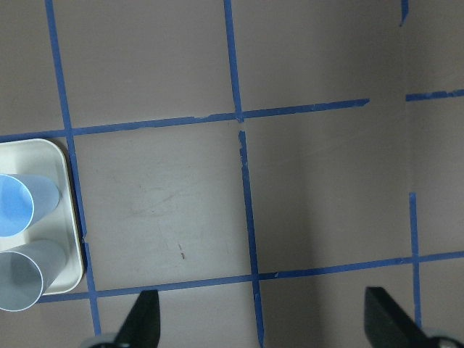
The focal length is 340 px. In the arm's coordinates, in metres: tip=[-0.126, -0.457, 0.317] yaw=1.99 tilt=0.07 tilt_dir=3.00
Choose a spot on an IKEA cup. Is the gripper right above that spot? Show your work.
IKEA cup: pixel (34, 260)
Where the gripper would land: (236, 202)
Offset right in the picture: about -0.247 m
Offset up in the picture: about -0.055 m
Picture right, in the arm's axes = (cos(yaw), sin(yaw)) = (cos(1.99), sin(1.99)) = (-0.407, 0.913)
Picture up, in the arm's axes = (-sin(yaw), cos(yaw)) = (-0.913, -0.407)
Move = offset right * picture right + offset up * picture up = -0.247 * (-0.407, 0.913) + (-0.055) * (-0.913, -0.407) = (0.151, -0.203) m
Target = tip + move = (-0.126, -0.457) + (0.151, -0.203) = (0.025, -0.660) m
Distance to move = sqrt(0.151^2 + (-0.203)^2) = 0.253 m
Lined up (within 0.02 m)? 0.253 >= 0.02, so no
